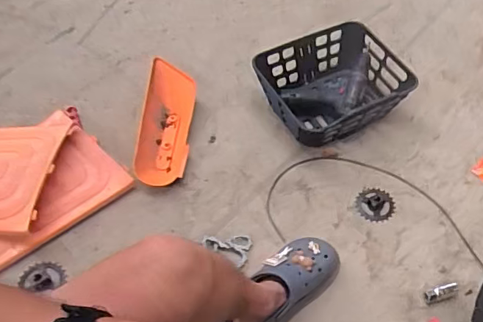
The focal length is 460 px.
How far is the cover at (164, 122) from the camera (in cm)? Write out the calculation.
Edges: (176, 67), (156, 187)
Real size ~ 27.8 cm
Size in the image = sqrt((176 - 156)**2 + (187 - 67)**2) = 122 px
Distance from the camera = focal length * real size / size in the image = 460 * 27.8 / 122 = 104.8 cm
